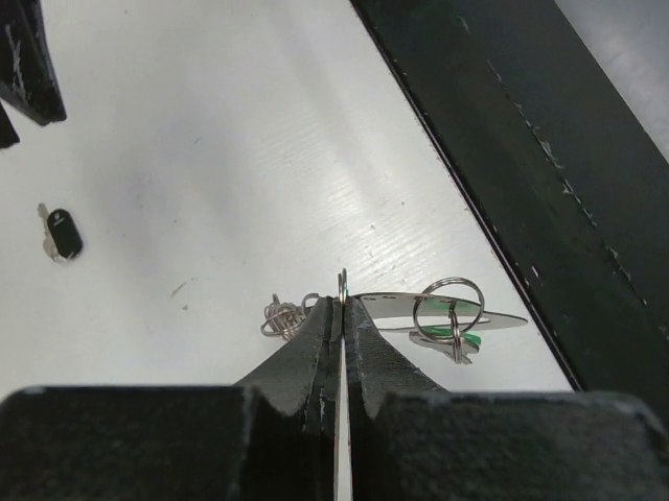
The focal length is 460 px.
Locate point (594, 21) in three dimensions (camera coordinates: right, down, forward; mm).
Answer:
(197, -174, 335)

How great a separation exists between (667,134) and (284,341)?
317 millimetres

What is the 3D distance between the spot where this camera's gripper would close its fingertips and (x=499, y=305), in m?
0.207

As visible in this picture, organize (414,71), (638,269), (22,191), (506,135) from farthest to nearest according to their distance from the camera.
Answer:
(22,191), (414,71), (506,135), (638,269)

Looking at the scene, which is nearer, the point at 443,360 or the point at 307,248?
the point at 443,360

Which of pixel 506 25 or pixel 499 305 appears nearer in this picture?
pixel 499 305

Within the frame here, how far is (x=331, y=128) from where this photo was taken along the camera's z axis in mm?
367

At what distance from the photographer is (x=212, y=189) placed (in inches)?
15.01

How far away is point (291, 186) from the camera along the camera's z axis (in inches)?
14.44

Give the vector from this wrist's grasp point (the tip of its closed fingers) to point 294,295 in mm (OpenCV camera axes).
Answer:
(-34, 16, 204)

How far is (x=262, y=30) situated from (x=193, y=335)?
10.40 inches

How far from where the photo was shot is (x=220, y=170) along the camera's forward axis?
0.382m

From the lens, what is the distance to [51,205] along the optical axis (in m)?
0.413

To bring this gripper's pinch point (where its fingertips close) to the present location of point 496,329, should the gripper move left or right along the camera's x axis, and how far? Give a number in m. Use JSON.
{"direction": "right", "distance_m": 0.112}

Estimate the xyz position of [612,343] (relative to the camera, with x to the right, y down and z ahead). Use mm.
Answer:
(189, 64, 301)

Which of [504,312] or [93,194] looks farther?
[93,194]

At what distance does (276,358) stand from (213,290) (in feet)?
0.946

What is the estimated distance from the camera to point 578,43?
0.335m

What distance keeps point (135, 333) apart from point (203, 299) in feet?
0.216

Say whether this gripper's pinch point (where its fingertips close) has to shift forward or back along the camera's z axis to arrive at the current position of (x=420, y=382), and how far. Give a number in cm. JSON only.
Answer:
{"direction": "back", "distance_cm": 6.9}

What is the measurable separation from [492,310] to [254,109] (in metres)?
0.251

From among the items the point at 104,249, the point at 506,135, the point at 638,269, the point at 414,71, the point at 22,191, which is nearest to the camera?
the point at 638,269

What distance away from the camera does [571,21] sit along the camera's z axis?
0.339 meters

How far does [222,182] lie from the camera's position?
1.248 feet

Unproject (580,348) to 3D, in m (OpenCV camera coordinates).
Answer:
(0.169, 0.067, 0.305)

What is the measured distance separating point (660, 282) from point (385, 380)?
30.5 centimetres

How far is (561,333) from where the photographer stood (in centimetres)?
30.9
